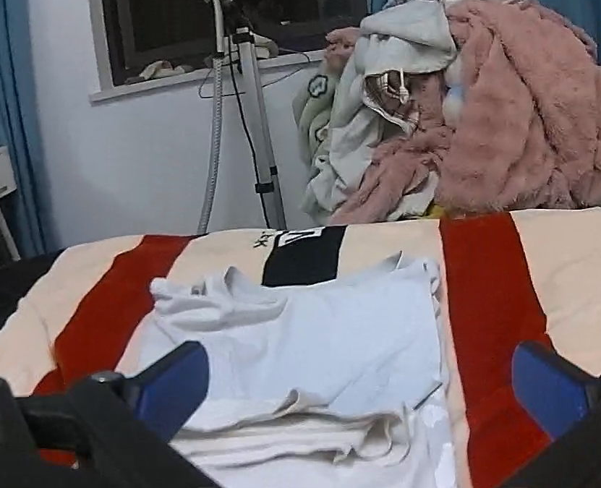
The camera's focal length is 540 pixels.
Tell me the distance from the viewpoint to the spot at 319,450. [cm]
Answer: 33 centimeters
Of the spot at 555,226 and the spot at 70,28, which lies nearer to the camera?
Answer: the spot at 555,226
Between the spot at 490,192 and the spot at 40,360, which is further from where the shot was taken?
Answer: the spot at 490,192
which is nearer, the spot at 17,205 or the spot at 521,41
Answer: the spot at 521,41
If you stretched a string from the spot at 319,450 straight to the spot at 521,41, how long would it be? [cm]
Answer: 104 centimeters
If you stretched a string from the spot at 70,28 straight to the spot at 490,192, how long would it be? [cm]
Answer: 157 centimeters
